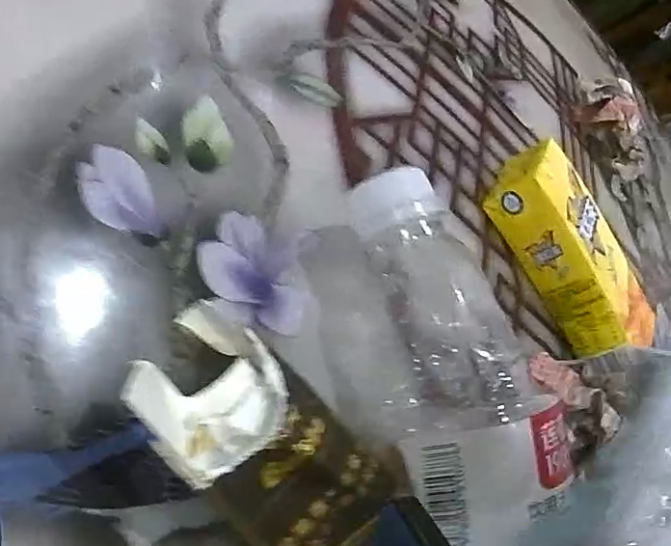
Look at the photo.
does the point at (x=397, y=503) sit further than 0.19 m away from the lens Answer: no
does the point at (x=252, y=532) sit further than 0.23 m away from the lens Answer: no
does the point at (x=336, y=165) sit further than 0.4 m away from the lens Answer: no
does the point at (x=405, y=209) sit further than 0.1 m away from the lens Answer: yes
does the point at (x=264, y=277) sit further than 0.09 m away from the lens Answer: yes
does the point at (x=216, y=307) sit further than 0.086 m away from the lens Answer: yes
